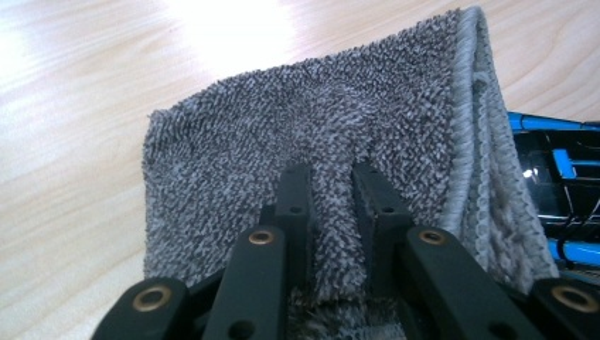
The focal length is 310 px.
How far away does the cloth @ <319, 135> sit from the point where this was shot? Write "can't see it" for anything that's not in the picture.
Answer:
Approx. 11.1 cm.
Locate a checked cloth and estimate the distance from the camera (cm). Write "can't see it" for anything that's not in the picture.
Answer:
can't see it
